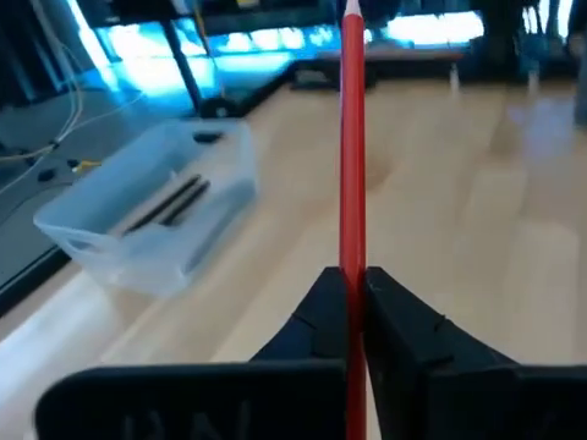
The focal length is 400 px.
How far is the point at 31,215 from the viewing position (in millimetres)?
2413

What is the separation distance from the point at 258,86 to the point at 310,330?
690 millimetres

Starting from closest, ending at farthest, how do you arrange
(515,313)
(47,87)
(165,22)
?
(515,313), (165,22), (47,87)

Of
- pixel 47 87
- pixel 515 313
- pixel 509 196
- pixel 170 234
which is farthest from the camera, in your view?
pixel 47 87

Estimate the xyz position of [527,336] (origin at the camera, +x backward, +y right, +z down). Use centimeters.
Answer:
(-25.8, 16.0, 8.0)

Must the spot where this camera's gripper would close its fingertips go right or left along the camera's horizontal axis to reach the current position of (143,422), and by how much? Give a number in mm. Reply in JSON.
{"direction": "left", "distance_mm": 31}

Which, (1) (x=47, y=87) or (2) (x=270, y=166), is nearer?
(2) (x=270, y=166)

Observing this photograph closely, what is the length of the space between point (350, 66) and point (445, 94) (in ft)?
1.702

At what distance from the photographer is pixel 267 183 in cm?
48.8

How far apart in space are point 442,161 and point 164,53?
3.831 meters

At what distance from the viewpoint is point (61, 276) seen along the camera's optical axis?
43.2cm

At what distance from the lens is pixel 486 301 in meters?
0.287

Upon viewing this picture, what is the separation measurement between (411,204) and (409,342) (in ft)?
1.141

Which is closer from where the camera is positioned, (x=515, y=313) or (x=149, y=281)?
(x=515, y=313)

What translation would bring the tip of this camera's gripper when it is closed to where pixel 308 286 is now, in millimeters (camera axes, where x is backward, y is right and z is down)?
(-234, -4, 37)

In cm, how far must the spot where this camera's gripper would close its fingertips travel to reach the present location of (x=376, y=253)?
25.2

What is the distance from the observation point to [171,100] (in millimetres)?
3490

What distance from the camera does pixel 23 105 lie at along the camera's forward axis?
13.078 ft

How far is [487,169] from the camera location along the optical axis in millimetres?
411

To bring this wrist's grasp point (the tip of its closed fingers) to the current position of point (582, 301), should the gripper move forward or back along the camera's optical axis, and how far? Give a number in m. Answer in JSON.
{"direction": "forward", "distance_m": 0.159}

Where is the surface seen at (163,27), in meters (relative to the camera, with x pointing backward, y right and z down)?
(-2.756, -0.880, -1.309)

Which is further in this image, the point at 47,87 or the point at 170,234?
the point at 47,87

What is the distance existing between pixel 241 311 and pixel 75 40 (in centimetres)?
450.1

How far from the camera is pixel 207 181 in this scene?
49.8cm

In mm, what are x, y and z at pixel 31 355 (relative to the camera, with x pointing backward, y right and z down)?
(-353, -225, 117)

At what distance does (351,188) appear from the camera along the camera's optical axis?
0.106 meters

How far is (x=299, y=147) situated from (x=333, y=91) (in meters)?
0.181
